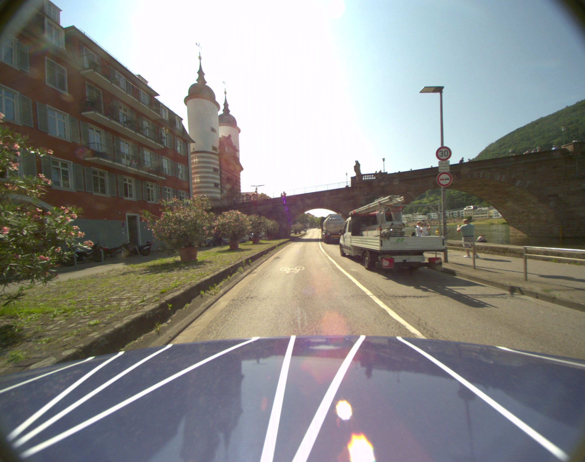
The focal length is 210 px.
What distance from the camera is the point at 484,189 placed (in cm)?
3349

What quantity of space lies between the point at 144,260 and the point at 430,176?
3636 cm

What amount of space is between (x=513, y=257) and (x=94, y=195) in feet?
90.8

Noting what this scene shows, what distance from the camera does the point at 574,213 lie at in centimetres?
2757

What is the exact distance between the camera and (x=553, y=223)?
29.4 m

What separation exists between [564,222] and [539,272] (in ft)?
121

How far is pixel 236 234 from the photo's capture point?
14.4 meters

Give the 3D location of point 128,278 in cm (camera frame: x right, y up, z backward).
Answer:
(-521, -142, -649)

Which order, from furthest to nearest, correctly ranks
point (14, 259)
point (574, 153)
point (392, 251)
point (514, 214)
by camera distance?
point (514, 214)
point (574, 153)
point (392, 251)
point (14, 259)

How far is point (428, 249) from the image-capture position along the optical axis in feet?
20.3

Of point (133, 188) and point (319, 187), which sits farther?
point (319, 187)

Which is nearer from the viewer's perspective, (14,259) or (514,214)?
(14,259)

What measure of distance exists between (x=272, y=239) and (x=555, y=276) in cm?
2499

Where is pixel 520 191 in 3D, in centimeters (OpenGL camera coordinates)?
(3260, 606, -2954)

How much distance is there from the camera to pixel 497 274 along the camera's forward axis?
261 inches

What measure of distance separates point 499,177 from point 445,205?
3448cm

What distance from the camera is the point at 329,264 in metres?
10.1

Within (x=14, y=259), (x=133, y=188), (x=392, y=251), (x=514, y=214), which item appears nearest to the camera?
(x=14, y=259)

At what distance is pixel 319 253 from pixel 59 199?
63.8 ft

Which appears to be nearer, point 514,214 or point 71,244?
point 71,244

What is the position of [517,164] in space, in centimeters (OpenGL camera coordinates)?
(3145, 967, -2881)

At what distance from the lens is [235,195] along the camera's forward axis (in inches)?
1632

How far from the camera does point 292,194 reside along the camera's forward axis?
34071 mm
